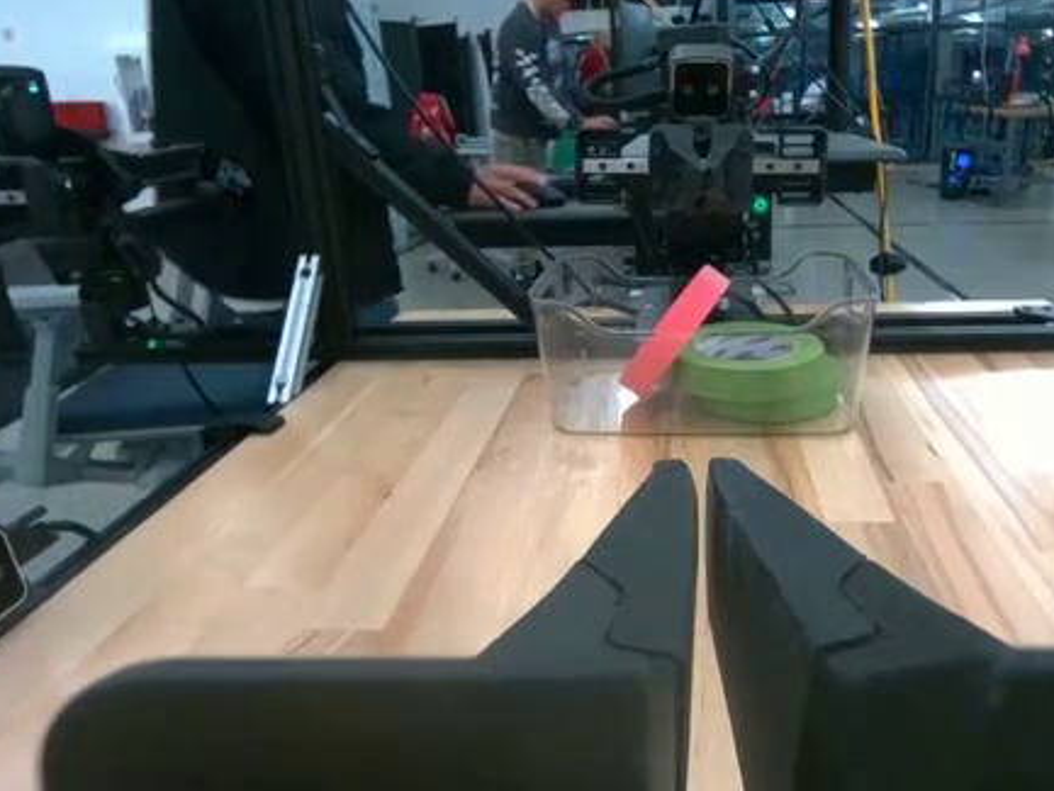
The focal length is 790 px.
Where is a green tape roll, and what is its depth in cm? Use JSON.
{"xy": [755, 363], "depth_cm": 57.7}
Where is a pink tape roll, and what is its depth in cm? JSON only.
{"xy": [685, 317], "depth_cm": 56.7}
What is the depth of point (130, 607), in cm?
41.3
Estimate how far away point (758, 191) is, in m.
0.581
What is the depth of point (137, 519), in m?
0.500
